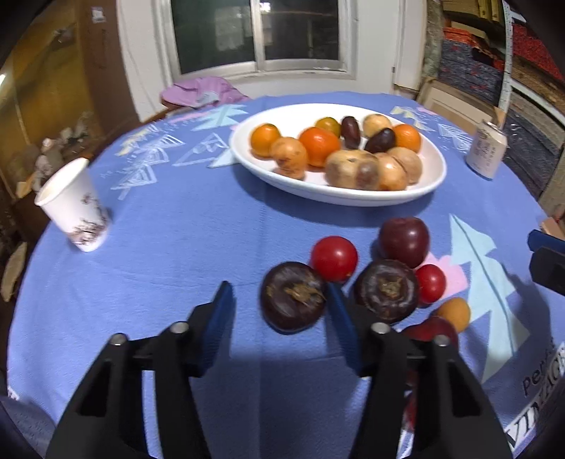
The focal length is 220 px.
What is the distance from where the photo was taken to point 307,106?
307 millimetres

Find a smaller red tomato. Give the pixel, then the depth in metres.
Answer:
(430, 283), 0.111 metres

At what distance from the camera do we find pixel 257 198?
204 millimetres

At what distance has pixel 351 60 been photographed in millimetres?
1016

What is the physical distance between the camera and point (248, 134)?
9.93 inches

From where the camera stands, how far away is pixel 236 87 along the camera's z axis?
1.05 metres

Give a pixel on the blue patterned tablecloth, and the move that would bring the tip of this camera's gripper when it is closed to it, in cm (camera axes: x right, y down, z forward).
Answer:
(176, 247), offset (-8.7, -2.2, 3.9)

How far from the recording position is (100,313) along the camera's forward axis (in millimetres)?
124

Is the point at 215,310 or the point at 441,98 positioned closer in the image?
the point at 215,310

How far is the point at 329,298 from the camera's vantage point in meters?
0.11

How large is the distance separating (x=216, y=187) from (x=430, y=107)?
1.50 meters

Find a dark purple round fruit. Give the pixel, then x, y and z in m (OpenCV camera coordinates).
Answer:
[292, 296], at (0.007, 0.034, 0.112)

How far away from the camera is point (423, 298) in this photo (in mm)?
113

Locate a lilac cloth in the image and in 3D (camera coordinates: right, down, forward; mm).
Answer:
(201, 90), at (-362, -661, 804)

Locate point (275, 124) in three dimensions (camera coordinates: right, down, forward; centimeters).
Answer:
(-0.5, -15.7, 28.8)

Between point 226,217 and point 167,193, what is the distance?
94 millimetres

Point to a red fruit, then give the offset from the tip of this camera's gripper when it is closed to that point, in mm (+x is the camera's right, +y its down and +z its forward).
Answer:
(432,330), offset (78, 15, -49)

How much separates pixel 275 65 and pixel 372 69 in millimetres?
626

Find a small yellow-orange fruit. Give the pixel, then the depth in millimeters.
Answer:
(453, 312), 95 millimeters

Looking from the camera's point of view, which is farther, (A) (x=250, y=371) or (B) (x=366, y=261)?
(B) (x=366, y=261)

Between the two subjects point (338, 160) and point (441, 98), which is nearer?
point (338, 160)

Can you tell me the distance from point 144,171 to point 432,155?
39.3 centimetres

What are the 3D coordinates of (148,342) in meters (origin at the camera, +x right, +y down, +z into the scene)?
(-0.052, 0.043, 0.066)
